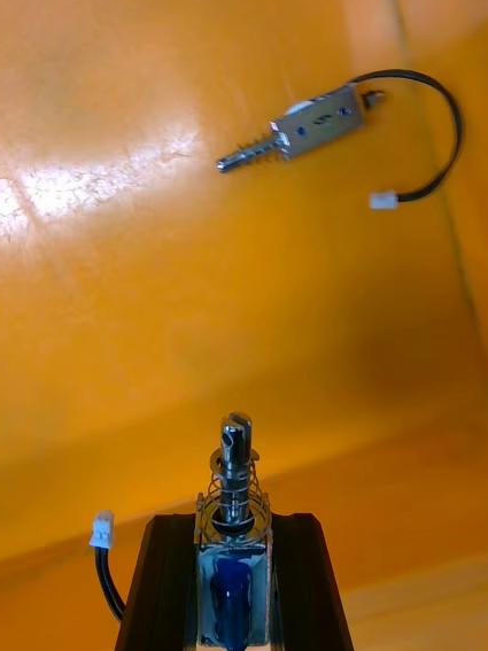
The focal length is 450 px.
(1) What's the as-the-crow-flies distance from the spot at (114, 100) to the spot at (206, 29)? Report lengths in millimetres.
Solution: 41 millimetres
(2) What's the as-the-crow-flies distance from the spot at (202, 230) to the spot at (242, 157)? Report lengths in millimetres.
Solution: 34 millimetres
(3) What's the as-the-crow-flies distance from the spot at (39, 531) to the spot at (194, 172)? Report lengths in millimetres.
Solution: 199 millimetres
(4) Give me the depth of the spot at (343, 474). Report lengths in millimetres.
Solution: 210 millimetres
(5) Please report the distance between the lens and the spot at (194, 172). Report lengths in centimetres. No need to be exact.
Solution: 17 centimetres
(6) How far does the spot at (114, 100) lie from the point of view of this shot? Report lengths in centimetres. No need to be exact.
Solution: 16 centimetres
